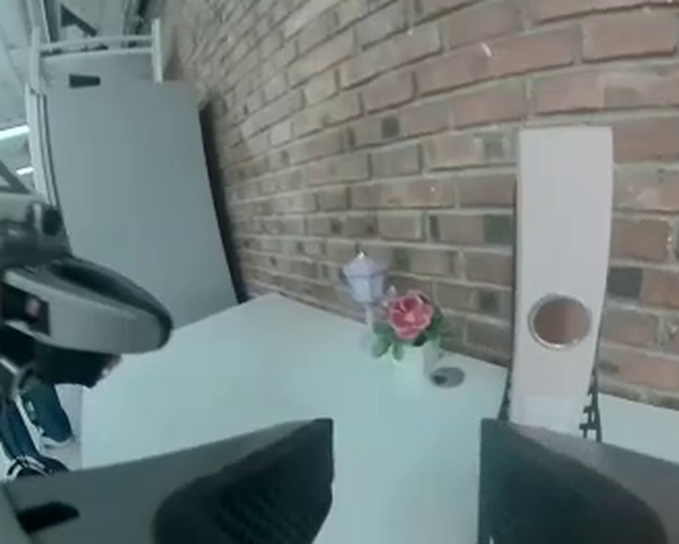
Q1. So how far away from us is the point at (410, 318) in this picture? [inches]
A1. 17.3 in.

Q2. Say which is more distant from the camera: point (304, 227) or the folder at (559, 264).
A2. Point (304, 227).

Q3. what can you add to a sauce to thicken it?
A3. a cornstarch slurry

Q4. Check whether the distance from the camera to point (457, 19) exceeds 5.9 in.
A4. Yes.

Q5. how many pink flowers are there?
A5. just one

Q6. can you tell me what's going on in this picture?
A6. a robot gripper is over a white table by a brick wall, with a small potted flower, a pale lantern-shaped item and a tall white binder with a round hole standing on it.

